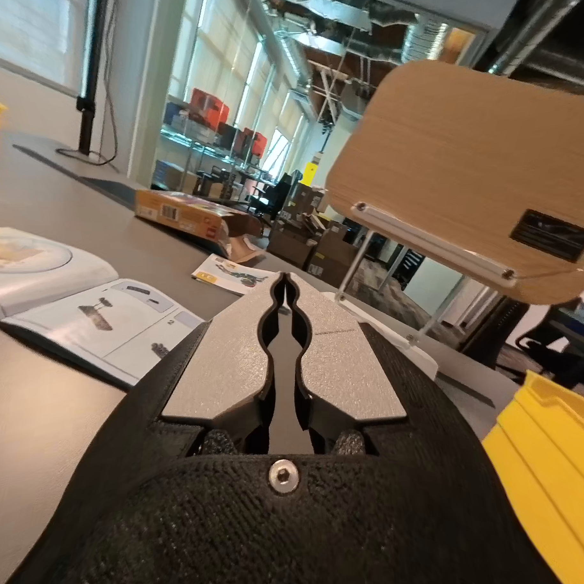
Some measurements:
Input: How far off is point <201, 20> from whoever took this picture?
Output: ~3.45m
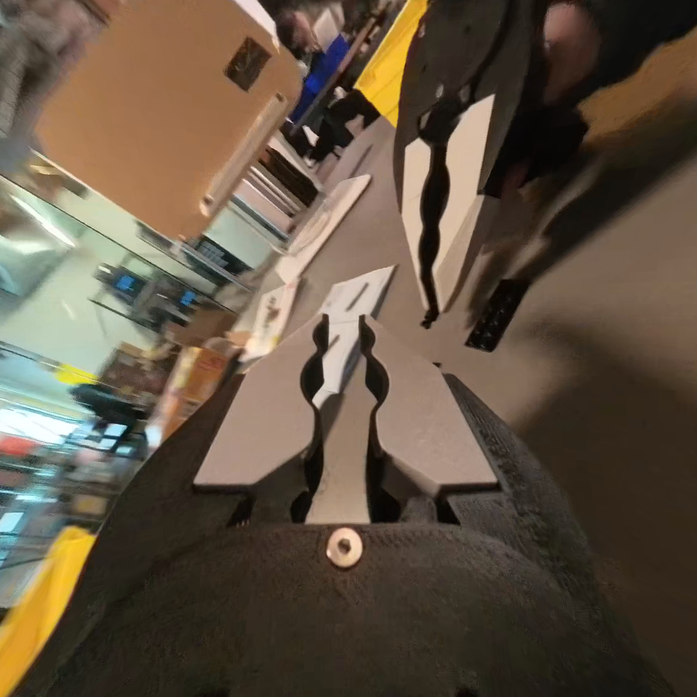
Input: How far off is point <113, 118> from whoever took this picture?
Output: ~0.41m
